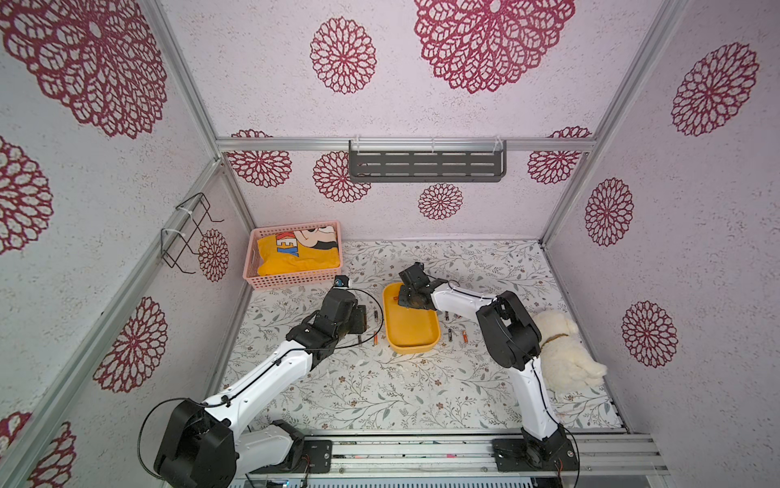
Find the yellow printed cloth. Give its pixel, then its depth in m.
(315, 246), 1.132 m
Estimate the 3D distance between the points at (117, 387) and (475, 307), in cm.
76.3
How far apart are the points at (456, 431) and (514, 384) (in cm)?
26.0
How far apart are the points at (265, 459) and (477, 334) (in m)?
0.675
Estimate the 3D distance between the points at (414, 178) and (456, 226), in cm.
36.8
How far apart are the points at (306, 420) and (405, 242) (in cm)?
73.1
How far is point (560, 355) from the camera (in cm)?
83.1
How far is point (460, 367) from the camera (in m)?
0.909
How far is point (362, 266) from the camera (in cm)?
116.0
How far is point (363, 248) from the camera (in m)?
1.223
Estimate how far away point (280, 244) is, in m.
1.096
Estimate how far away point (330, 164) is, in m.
1.024
